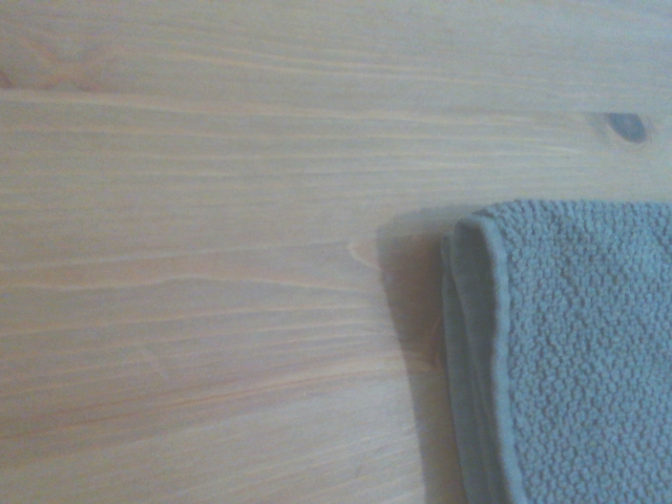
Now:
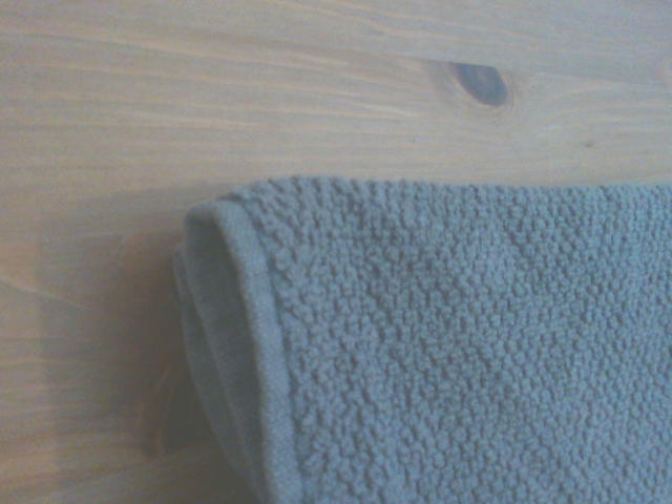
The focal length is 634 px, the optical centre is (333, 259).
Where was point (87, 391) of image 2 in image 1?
[400, 325]
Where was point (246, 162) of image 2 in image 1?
[475, 189]
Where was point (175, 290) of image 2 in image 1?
[440, 269]
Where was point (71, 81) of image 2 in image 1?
[383, 144]
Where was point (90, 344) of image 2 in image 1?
[400, 299]
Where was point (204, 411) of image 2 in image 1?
[459, 344]
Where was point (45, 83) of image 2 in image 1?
[371, 147]
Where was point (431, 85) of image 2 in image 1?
[591, 130]
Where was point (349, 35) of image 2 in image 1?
[534, 100]
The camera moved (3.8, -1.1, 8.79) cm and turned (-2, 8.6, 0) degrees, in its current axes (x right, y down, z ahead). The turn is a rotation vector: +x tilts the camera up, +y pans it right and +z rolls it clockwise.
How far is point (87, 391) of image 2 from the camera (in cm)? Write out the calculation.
Same point in image 1: (400, 325)
Lens distortion: small
With the camera's turn undone = (400, 325) rotated by (2, -8.6, 0) degrees = (305, 302)
Disparity in x = 305 - 87 = 218 px
Pixels from centre = 305 - 333 = -28 px
Depth = (focal length × move right - pixels from centre × move ahead) / disparity = (634 × 3.8 - (-28) × 8.79) / 218 = (2409.2 - (-246.12)) / 218 = 2655.32 / 218 = 12.2 cm
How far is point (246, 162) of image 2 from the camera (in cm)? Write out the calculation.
Same point in image 1: (475, 189)
Lens distortion: small
With the camera's turn undone = (475, 189) rotated by (2, -8.6, 0) degrees = (378, 168)
Disparity in x = 378 - 246 = 132 px
Pixels from centre = 378 - 333 = 45 px
Depth = (focal length × move right - pixels from centre × move ahead) / disparity = (634 × 3.8 - 45 × 8.79) / 132 = (2409.2 - 395.55) / 132 = 2013.65 / 132 = 15.3 cm
